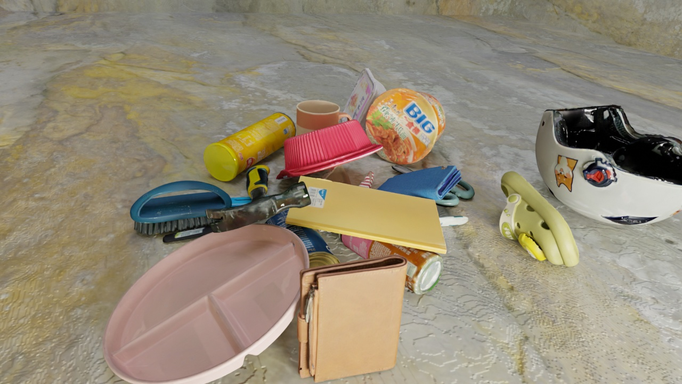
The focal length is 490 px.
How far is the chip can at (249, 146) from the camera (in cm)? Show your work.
Edge pixels: (206, 169), (294, 125)
Physical size across the line of sight ≈ 18.8 cm
Size in the image = √((294 − 206)² + (169 − 125)²) = 98 px
Depth = focal length × physical size ÷ size in the image = 490 × 18.8 ÷ 98 = 94.0 cm
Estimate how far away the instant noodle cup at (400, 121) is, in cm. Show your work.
Edge pixels: (365, 126), (444, 126)
Physical size across the line of sight ≈ 16.3 cm
Size in the image = 444 − 365 = 79 px
Depth = focal length × physical size ÷ size in the image = 490 × 16.3 ÷ 79 = 101.1 cm
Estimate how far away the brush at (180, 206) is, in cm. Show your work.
Edge pixels: (130, 215), (231, 198)
Physical size across the line of sight ≈ 15.0 cm
Size in the image = √((231 − 130)² + (215 − 198)²) = 102 px
Depth = focal length × physical size ÷ size in the image = 490 × 15.0 ÷ 102 = 72.1 cm
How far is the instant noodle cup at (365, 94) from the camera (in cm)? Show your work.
Edge pixels: (375, 78), (351, 119)
Physical size across the line of sight ≈ 10.8 cm
Size in the image = √((375 − 351)² + (119 − 78)²) = 48 px
Depth = focal length × physical size ÷ size in the image = 490 × 10.8 ÷ 48 = 110.2 cm
